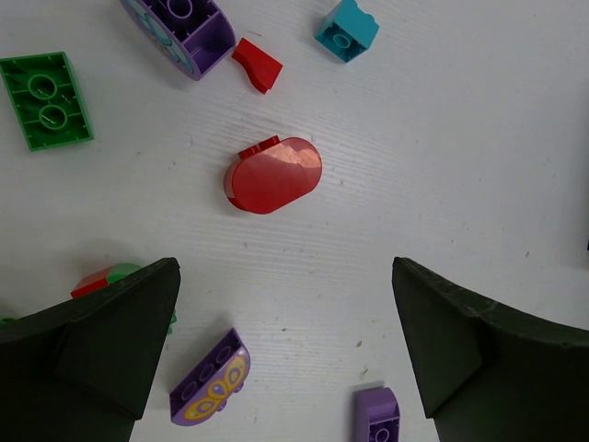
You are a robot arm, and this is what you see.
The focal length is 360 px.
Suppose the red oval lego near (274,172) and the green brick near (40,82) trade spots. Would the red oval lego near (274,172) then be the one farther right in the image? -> no
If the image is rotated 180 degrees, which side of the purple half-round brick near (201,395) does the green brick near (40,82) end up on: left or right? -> right
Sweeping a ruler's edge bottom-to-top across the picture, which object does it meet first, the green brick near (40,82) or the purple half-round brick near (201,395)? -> the purple half-round brick
